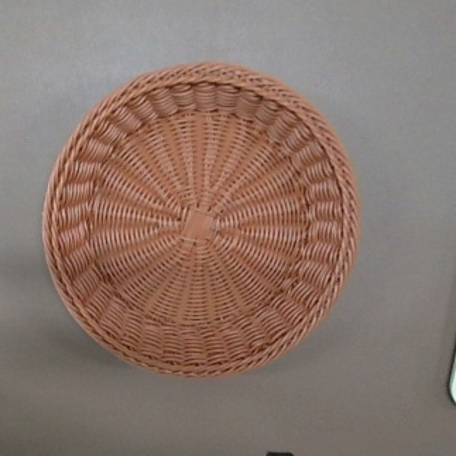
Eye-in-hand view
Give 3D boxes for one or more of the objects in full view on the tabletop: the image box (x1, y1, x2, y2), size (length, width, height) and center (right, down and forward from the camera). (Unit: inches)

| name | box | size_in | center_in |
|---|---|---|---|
| round wicker basket | [44, 64, 359, 377] | [11.1, 11.1, 2.4] | [-1.2, -0.1, 21.2] |

